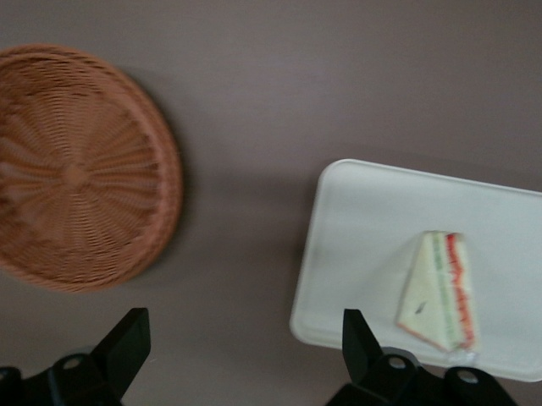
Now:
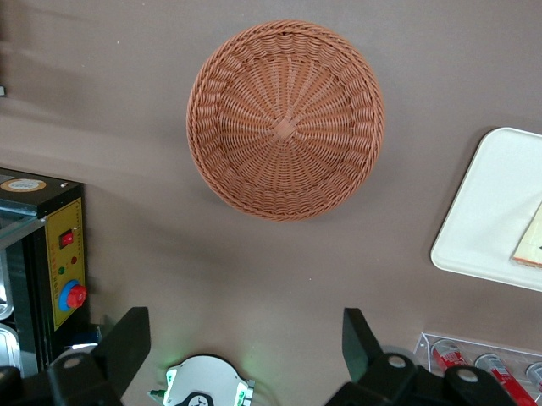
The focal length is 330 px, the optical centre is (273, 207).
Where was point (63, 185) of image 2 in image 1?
out of view
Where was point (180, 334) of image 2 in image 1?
out of view
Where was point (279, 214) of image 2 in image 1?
[72, 283]
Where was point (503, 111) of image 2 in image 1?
[341, 139]
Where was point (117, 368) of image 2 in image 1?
on the gripper
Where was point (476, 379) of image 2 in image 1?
on the gripper
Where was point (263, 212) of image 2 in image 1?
[52, 282]
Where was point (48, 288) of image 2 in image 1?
out of view
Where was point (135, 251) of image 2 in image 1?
out of view
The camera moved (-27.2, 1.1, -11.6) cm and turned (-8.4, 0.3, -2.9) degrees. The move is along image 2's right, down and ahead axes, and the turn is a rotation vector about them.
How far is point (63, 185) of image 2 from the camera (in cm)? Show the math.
In image 1: out of view, so can't triangulate
Estimated depth ≈ 56.7 cm
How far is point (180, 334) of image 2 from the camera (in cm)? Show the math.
In image 1: out of view, so can't triangulate
Estimated depth ≈ 71.4 cm
